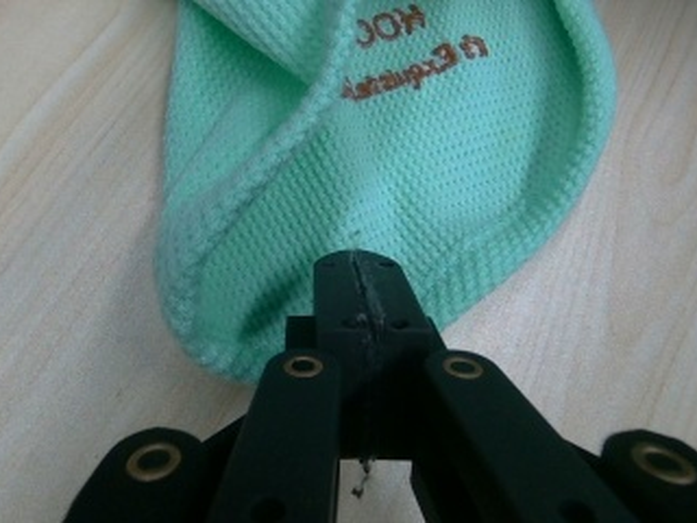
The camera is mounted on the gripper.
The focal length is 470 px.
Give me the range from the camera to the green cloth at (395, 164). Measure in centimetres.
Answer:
About 10.9 centimetres
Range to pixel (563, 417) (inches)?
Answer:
About 4.7 inches
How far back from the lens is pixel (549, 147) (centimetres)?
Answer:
About 13.7 centimetres
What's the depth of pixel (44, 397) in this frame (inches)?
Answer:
About 3.8 inches
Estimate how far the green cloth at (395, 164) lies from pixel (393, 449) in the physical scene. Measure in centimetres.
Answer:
About 6.1 centimetres
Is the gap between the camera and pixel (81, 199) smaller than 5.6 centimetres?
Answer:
No
